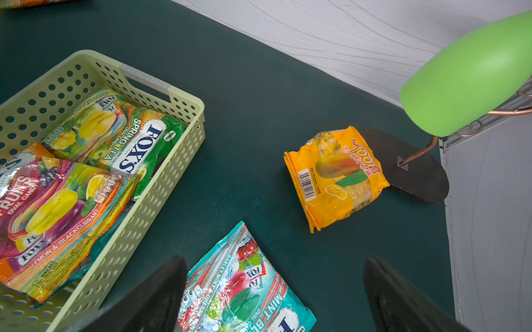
Q: How far in front of the end effector tip, along its axis, is the upturned green goblet located at (472, 74), in inches? A rough figure will do.
A: Estimated 5 inches.
Q: Determine the lateral and vertical displacement of the end effector required to align it with the upturned green goblet located at (472, 74) in the gripper's own frame. Report lengths in inches. A rough figure will do.
A: That's 8 inches to the right and 3 inches up.
